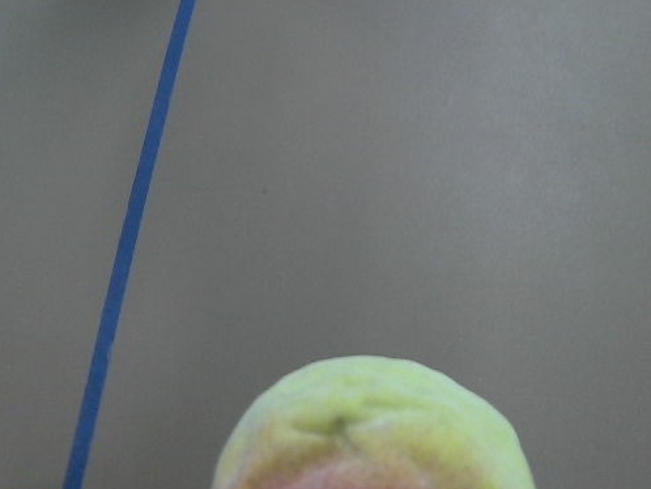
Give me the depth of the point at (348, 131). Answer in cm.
Looks like 36.1 centimeters.
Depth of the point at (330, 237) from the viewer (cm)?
Approximately 34.5 centimeters.
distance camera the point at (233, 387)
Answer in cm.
32.5 centimeters or so.
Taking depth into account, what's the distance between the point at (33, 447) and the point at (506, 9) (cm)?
~37.6 centimeters
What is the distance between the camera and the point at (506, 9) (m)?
Roughly 0.378 meters from the viewpoint.
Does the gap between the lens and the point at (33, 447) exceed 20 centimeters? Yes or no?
Yes
